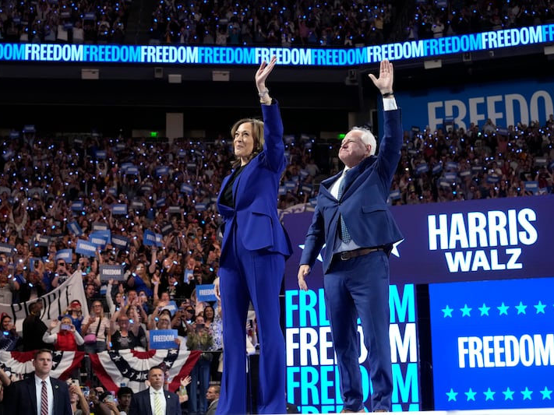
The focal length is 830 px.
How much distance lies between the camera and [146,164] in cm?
1830

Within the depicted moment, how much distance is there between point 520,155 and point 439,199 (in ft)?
9.16

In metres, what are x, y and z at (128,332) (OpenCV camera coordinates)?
(-1.88, 1.58, 10.56)

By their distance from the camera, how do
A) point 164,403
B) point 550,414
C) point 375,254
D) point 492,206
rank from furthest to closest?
point 164,403 → point 492,206 → point 375,254 → point 550,414

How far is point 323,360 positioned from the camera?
745cm

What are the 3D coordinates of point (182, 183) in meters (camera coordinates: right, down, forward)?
(-1.96, -0.50, 17.34)

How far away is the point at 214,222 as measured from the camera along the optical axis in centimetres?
1551

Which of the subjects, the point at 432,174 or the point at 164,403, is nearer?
the point at 164,403

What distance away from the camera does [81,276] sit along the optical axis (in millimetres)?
11869

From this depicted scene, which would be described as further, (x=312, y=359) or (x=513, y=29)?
(x=513, y=29)

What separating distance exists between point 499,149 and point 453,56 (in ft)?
11.2

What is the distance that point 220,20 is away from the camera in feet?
70.5

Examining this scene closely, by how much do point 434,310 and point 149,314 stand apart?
517 centimetres

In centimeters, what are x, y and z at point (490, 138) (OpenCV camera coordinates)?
(482, -156, 1878)

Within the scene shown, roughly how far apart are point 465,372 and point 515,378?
0.41 m

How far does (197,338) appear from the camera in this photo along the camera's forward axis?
10.5 metres

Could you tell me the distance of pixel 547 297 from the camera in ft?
23.4

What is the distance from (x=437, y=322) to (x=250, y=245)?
3670 millimetres

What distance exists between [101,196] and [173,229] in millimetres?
2713

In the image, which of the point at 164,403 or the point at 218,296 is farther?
the point at 164,403

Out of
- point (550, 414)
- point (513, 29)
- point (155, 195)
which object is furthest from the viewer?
point (513, 29)

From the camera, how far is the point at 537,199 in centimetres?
701

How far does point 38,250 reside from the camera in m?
13.5
